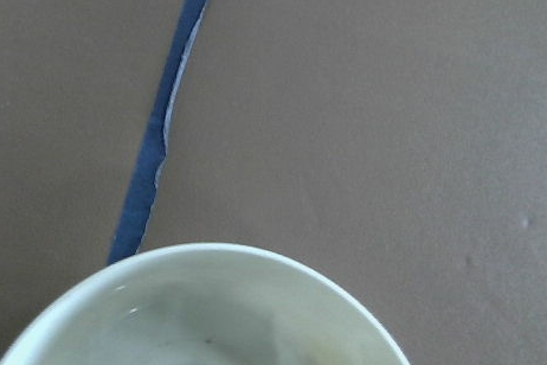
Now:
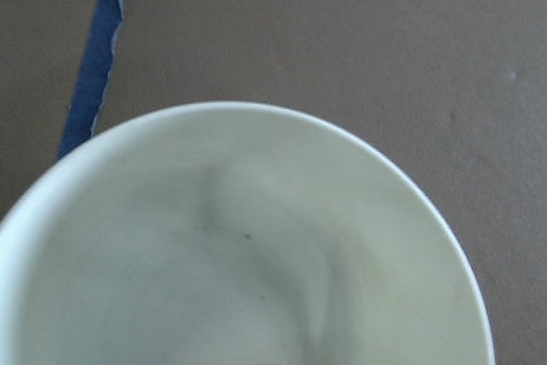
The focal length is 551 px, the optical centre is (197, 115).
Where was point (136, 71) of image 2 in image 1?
[177, 206]
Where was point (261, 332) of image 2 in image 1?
out of view
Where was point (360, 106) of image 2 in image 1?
[382, 247]
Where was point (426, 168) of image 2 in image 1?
[442, 310]
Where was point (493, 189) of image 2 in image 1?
[504, 333]
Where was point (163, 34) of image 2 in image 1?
[203, 171]
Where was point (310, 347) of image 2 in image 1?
out of view
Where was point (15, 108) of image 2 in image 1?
[63, 236]
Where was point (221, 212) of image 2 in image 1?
[251, 350]
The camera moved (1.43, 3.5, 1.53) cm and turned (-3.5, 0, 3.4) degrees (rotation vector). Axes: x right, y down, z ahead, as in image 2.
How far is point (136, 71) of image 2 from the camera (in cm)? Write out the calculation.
In image 1: (177, 206)
Lens distortion: small
Without the rotation = (177, 206) rotated by (3.5, 0, -3.4) degrees = (182, 173)
Shift in y = 173 - 71 = 102 px
Pixels from centre = 173 - 115 = 58 px
Depth = (focal length * move down - pixels from centre * move ahead) / shift = (551 * 3.5 - 58 * 1.53) / 102 = (1928.5 - 88.74) / 102 = 1839.76 / 102 = 18.0 cm
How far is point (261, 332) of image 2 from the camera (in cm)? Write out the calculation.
In image 1: out of view, so can't triangulate
Depth by eye ~ 17.1 cm
